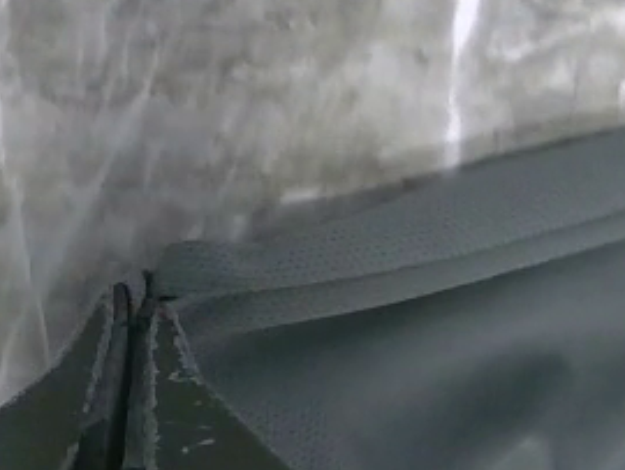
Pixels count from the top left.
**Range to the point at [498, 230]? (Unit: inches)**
About 7.8 inches

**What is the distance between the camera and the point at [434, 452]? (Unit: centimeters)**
About 21.5 centimeters

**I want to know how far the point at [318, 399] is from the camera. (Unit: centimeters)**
About 19.7 centimeters

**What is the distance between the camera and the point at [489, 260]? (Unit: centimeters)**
About 20.2 centimeters

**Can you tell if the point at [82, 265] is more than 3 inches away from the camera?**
Yes

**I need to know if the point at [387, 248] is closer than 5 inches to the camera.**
No

